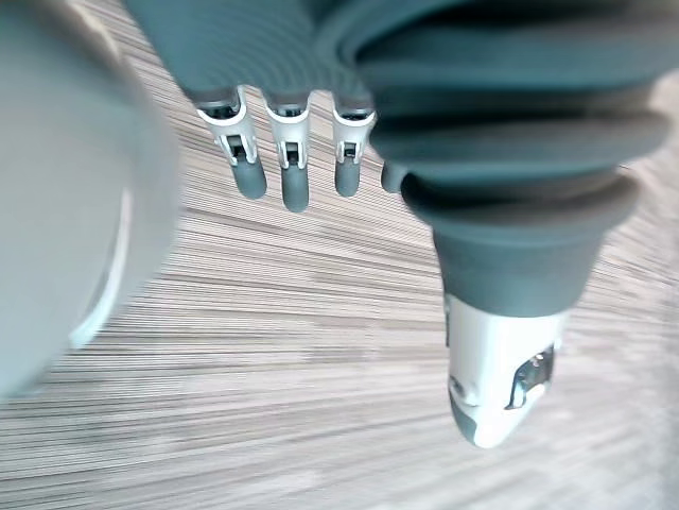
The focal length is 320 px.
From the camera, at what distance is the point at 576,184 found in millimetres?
70

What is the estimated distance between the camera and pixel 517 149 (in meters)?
0.064

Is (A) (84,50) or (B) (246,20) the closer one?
(B) (246,20)

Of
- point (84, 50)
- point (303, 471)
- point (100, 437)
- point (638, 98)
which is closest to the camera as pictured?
point (638, 98)

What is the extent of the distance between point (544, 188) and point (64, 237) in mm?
226

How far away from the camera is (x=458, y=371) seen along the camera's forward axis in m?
0.170

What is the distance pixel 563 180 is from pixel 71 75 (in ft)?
0.757

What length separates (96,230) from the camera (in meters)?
0.190

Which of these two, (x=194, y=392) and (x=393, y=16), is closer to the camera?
(x=393, y=16)

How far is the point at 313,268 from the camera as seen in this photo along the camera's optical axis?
67.8 centimetres

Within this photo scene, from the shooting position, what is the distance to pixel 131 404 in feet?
1.666

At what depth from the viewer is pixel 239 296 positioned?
1.958ft

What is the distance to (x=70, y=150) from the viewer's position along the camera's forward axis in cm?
17.2

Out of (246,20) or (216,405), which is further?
(216,405)

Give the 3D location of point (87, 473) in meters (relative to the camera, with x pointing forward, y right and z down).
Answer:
(0.477, -0.391, 0.316)

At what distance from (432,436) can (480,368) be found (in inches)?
34.28

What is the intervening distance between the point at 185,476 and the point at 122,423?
0.146m

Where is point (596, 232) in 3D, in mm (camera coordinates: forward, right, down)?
(73, 57, -7)

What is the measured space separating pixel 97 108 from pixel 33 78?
0.032 metres

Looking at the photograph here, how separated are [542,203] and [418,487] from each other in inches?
40.22

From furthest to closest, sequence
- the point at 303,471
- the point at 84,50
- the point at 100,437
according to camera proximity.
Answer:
the point at 303,471
the point at 100,437
the point at 84,50

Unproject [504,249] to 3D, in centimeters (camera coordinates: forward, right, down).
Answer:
(8.1, 4.0, -0.4)

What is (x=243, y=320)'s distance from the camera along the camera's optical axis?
0.602 metres
